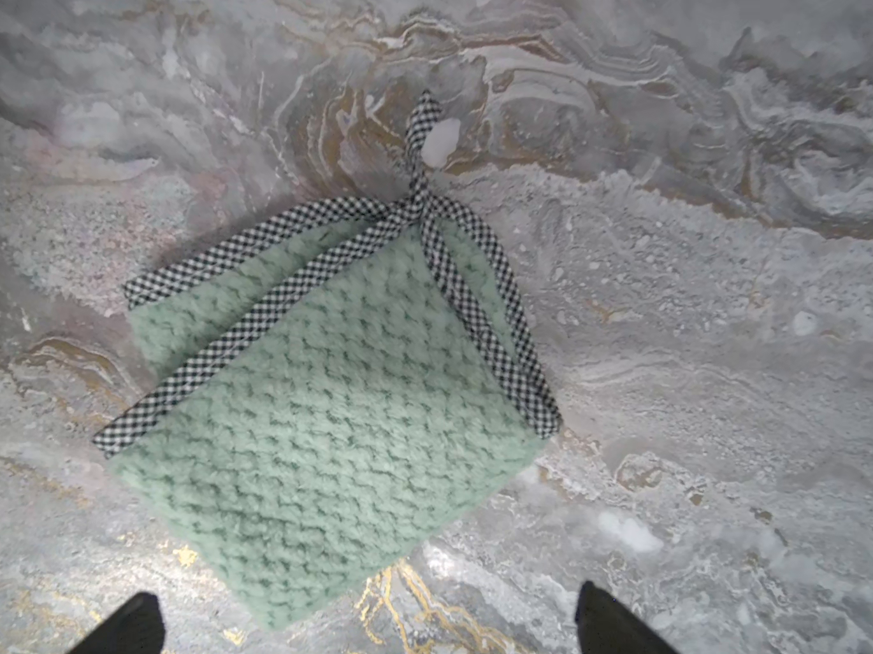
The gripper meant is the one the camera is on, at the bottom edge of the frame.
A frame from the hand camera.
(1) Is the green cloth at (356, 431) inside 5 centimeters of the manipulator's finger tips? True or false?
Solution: False
